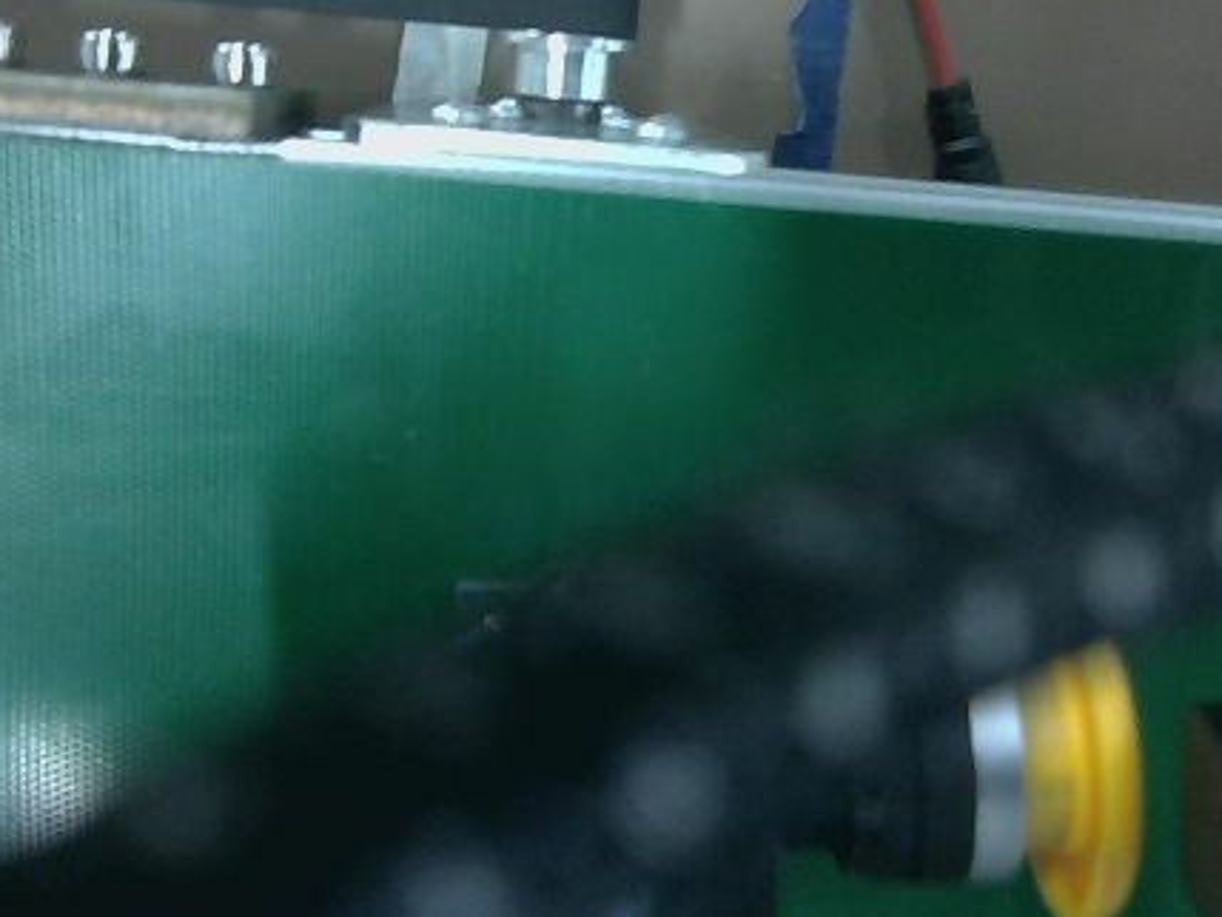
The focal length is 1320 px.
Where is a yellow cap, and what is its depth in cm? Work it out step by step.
Pixel: (1081, 701)
Edge pixels: (1026, 790), (1140, 787)
Span in pixels = sqrt((1140 - 1026)^2 + (790 - 787)^2) = 114 px
Real span ≈ 1.3 cm
Depth = focal length * real span / span in pixels = 1320 * 1.3 / 114 = 15.1 cm
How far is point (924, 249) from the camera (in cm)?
15.7
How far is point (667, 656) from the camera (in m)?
0.121
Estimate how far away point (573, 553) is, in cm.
16.0
